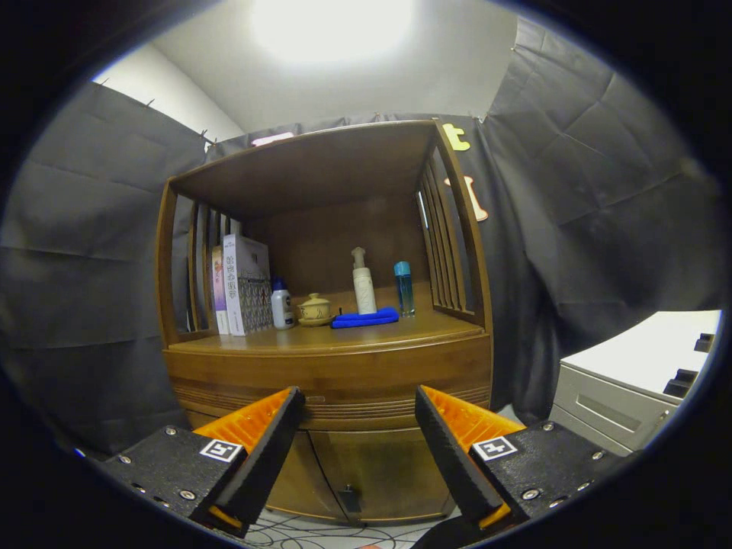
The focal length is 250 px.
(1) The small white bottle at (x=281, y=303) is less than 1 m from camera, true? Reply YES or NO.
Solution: YES
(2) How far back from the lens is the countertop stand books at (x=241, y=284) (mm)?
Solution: About 498 mm.
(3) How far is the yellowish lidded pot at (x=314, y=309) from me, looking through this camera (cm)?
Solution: Roughly 55.7 cm.
